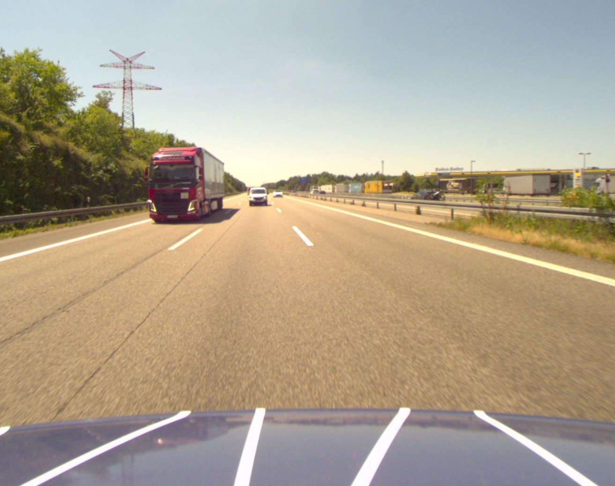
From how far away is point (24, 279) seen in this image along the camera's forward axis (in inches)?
319

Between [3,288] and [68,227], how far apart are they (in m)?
13.8

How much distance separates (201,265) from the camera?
945 centimetres

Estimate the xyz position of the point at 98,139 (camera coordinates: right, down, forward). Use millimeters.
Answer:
(-18459, -9014, 34653)

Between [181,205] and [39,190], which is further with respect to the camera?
[39,190]

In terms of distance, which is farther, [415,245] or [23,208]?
[23,208]

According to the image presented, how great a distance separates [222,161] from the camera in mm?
33819

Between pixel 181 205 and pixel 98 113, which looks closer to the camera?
pixel 181 205

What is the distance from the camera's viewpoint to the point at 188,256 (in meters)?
10.6

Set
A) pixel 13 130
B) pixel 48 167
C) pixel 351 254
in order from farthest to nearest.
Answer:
1. pixel 48 167
2. pixel 13 130
3. pixel 351 254

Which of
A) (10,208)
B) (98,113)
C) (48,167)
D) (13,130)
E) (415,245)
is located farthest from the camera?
(98,113)

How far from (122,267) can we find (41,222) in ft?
49.3

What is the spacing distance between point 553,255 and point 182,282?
25.9ft

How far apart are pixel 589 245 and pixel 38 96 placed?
110ft

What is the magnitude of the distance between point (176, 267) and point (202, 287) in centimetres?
201

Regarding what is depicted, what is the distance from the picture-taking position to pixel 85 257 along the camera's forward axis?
1048cm

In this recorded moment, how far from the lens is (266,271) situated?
862cm

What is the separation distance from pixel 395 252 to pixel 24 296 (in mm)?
8024

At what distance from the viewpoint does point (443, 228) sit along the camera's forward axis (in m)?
15.6

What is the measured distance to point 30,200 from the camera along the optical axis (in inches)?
839

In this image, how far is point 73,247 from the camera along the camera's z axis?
41.0ft

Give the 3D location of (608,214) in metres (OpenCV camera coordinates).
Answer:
(6.78, -0.71, 10.66)

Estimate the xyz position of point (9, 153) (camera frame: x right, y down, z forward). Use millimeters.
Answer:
(-15599, -4595, 20167)
